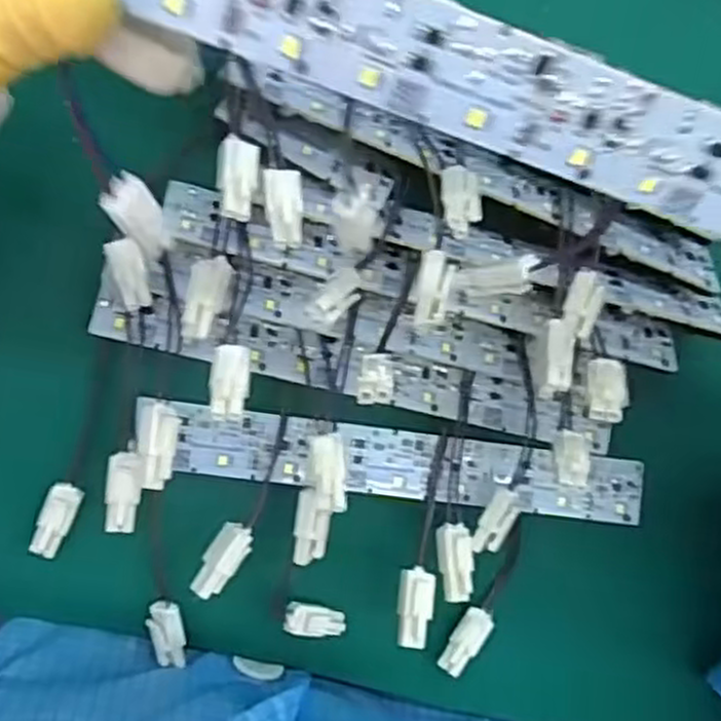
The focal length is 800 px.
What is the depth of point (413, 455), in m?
0.292
